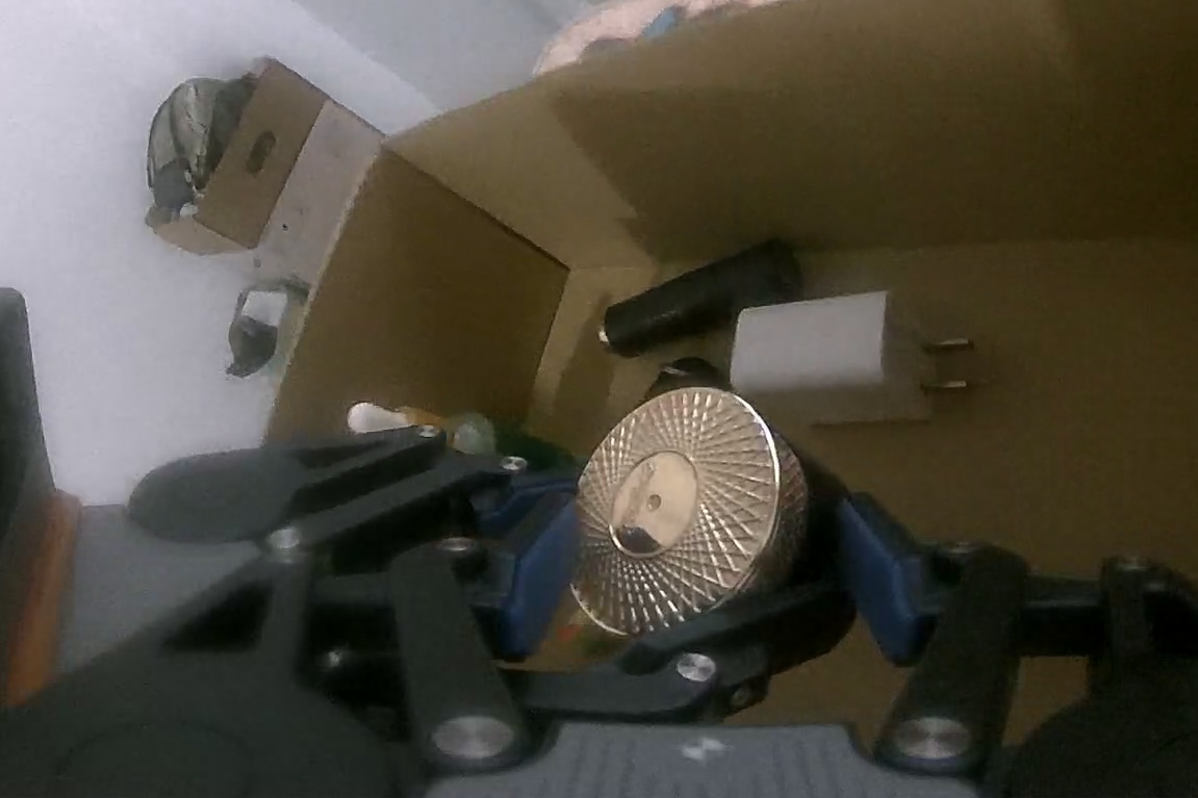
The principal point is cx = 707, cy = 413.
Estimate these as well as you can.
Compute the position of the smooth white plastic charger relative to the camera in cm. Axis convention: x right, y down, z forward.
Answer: (3.1, 0.4, 21.3)
